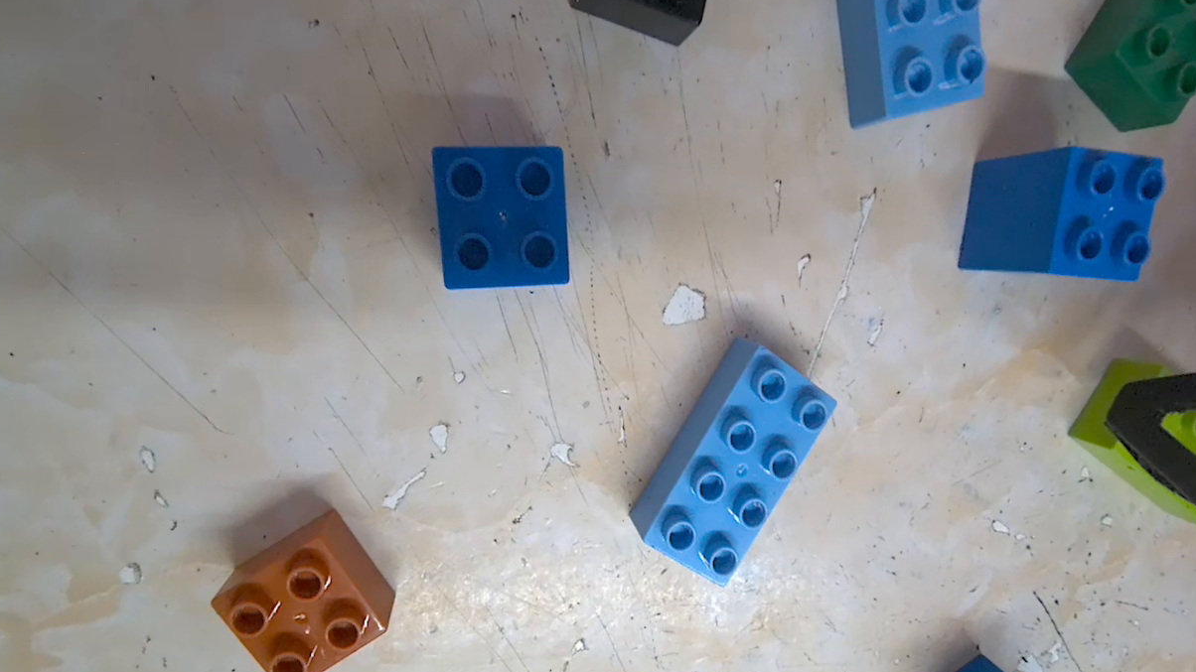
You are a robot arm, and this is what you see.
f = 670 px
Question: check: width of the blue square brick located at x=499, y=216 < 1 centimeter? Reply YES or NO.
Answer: NO

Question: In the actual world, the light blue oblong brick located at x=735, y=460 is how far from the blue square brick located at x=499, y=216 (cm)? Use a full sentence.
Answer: The vector from the light blue oblong brick located at x=735, y=460 to the blue square brick located at x=499, y=216 has a length of 9.0 centimeters.

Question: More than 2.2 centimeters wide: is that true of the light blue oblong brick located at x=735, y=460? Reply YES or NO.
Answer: YES

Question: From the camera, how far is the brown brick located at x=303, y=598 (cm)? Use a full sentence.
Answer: From where the picture was taken, the brown brick located at x=303, y=598 is about 16.9 centimeters away.

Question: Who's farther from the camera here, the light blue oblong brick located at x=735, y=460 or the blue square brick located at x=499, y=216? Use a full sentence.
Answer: Of the two, the light blue oblong brick located at x=735, y=460 and the blue square brick located at x=499, y=216, the farther is the light blue oblong brick.

